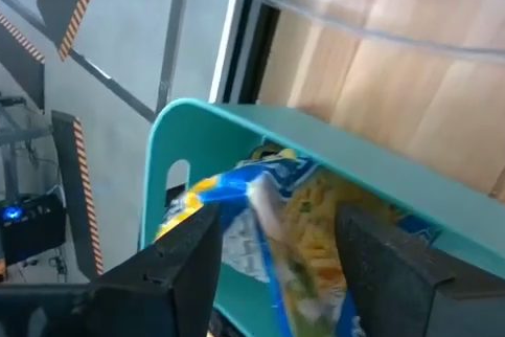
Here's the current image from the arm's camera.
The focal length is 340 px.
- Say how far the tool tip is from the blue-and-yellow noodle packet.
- 0.5 centimeters.
